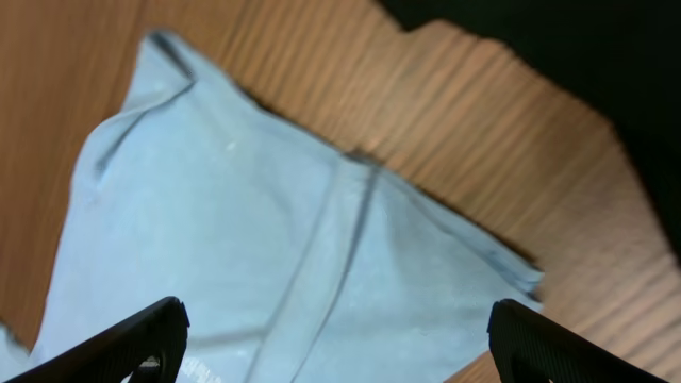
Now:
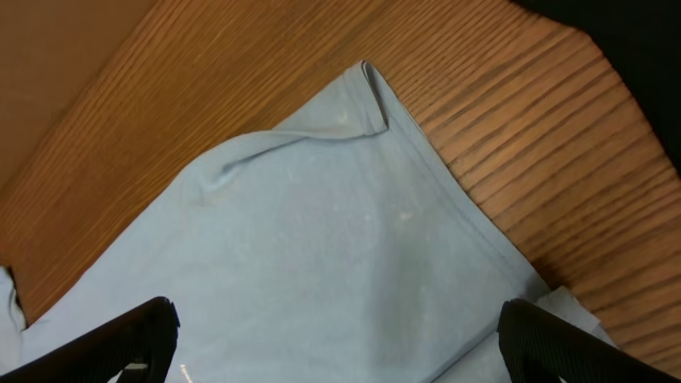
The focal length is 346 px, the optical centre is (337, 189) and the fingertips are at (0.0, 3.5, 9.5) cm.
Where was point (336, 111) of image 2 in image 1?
[153, 82]
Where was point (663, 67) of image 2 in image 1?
out of view
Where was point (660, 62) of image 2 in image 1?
out of view
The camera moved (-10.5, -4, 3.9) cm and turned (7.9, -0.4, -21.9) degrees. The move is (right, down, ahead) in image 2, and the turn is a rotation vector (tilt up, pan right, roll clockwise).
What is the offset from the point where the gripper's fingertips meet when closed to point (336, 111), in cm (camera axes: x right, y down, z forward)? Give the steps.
Same point in image 1: (153, 82)
Lens distortion: small
With the camera's turn undone = (153, 82) rotated by (-7.9, 0.4, 21.9) degrees = (206, 75)
Parallax in x = 206 - 336 = -130 px
Pixels from centre = 206 - 337 = -131 px
Depth = (focal length * move right - pixels from centre * move ahead) / parallax = (346 * (-10.5) - (-131) * 3.9) / (-130) = (-3633 - (-510.9)) / (-130) = -3122.1 / (-130) = 24.0 cm
Right of the camera = (x - centre x) * depth / focal length = (336 - 337) * 24.0 / 346 = -0.1 cm
Down from the camera = (y - centre y) * depth / focal length = (111 - 189) * 24.0 / 346 = -5.4 cm
Offset = (right, down, depth) - fingertips = (-0.1, -5.4, 24.0) - (0.0, 3.5, 9.5) = (-0.1, -8.9, 14.5) cm
Would the fingertips close on that exact spot? no
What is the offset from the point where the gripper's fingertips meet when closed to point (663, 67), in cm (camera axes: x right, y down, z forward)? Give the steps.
Same point in image 1: out of view, so can't triangulate
Depth by eye ~ 16.7 cm
Right of the camera ~ 15.9 cm
Down from the camera ~ -6.0 cm
Offset = (right, down, depth) - fingertips = (15.9, -6.0, 16.7) - (0.0, 3.5, 9.5) = (15.9, -9.5, 7.2) cm
Would the fingertips close on that exact spot? no
